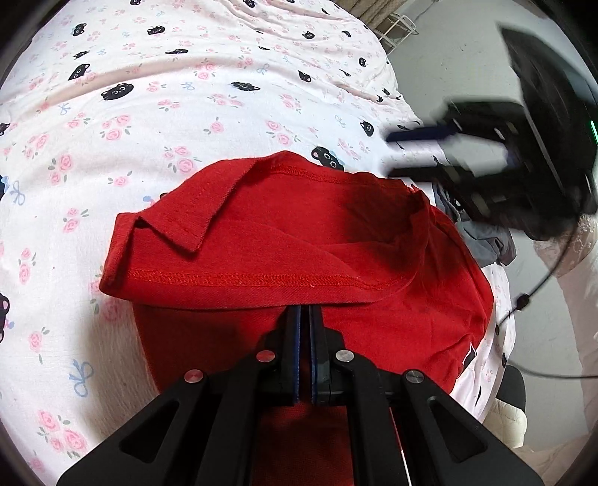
Work out how far the surface at [442, 298] is from the surface at [299, 195]. I need it in inches. Digits only.
5.7
For this image, determine the depth of the surface at [442, 298]. I need it in inches. Digits only.
6.6
The surface at [405, 247] and the surface at [211, 237]: which is further from the camera?
surface at [405, 247]
Compare the depth of the surface at [256, 74] and the surface at [234, 145]. Which is farther?
surface at [256, 74]
What's the depth of the surface at [348, 224] in this frame (inches)? Digits only.
6.1
Camera distance of the surface at [299, 195] (inches)? Digits only.
5.9
How far are the surface at [405, 247] and the surface at [234, 145] from each other (inches)? Digits only.
5.8
